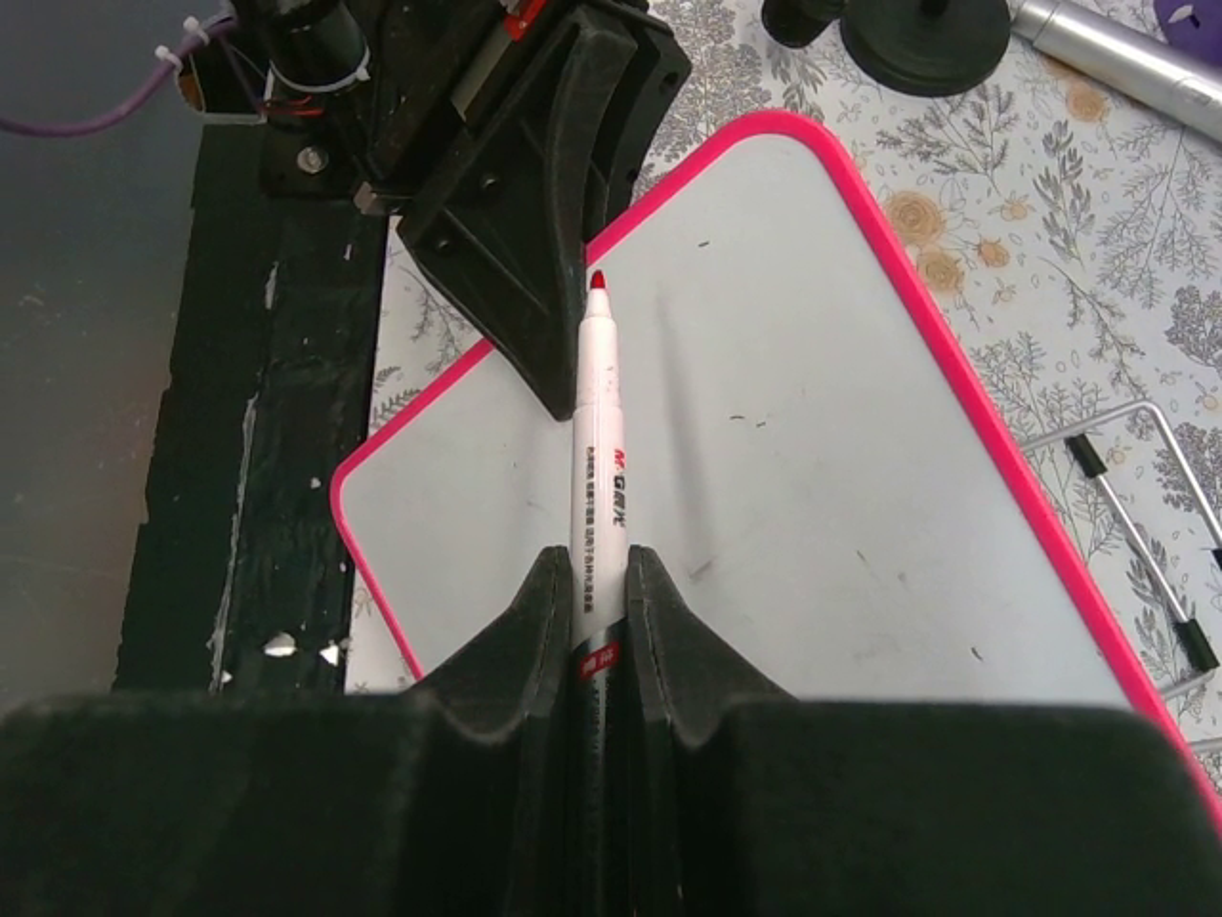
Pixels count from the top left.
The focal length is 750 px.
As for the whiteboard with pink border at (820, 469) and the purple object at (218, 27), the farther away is the purple object.
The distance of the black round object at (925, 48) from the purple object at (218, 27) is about 19.0 in.
